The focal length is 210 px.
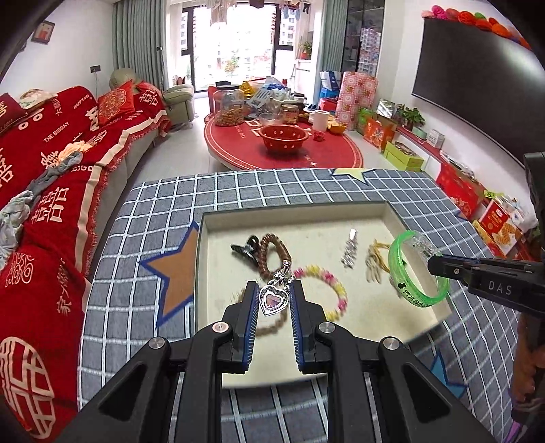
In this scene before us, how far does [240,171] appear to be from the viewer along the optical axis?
0.401 m

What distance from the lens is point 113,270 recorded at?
230 millimetres

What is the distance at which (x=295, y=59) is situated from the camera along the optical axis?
10.724 ft

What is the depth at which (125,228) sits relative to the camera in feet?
0.932

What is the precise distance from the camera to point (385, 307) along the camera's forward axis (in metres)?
0.216

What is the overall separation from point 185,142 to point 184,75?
282.7 cm

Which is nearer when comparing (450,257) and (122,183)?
(450,257)

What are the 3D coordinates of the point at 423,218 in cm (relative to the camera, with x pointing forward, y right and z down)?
(34.4, 29.7, -3.0)

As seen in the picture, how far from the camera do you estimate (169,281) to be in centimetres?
23.1

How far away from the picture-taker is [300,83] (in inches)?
132.03

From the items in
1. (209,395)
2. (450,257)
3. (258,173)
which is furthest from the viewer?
(258,173)

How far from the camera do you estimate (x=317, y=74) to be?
2.500m

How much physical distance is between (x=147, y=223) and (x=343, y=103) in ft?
8.289

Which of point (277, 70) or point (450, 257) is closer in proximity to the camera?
point (450, 257)

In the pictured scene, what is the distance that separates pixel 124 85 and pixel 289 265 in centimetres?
215.5

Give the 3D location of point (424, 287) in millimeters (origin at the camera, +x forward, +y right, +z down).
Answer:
(231, 208, 75)

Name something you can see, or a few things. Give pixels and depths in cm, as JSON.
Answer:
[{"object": "heart pendant", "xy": [273, 299], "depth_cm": 12.6}, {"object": "tray", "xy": [293, 209], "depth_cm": 28.9}]

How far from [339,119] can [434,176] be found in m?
1.311
